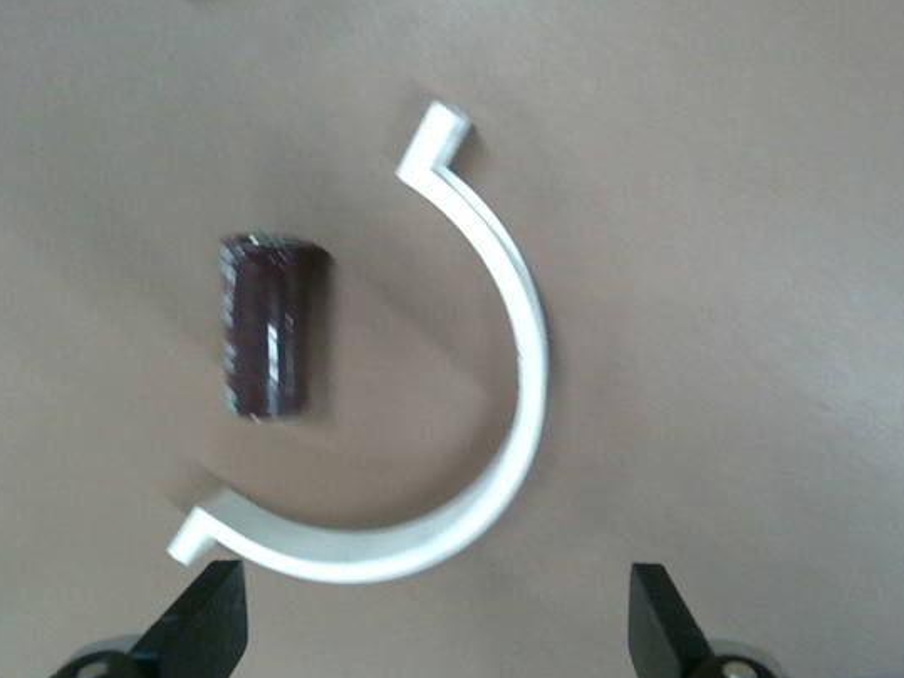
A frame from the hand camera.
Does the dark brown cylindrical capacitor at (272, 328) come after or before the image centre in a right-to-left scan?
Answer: After
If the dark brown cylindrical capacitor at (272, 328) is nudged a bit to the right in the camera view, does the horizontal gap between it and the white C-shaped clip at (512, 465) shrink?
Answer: Yes
